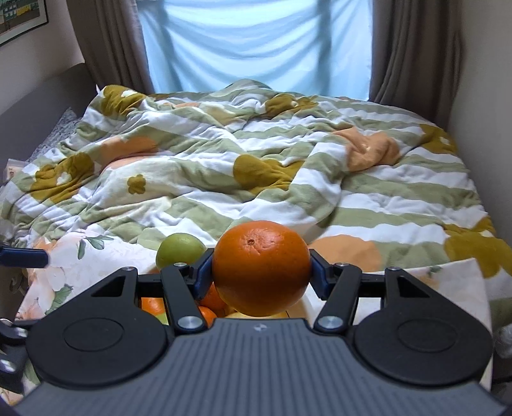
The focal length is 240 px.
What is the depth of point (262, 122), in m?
0.89
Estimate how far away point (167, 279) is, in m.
0.08
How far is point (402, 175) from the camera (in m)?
0.61
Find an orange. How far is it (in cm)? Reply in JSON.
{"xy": [261, 267], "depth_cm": 10.4}
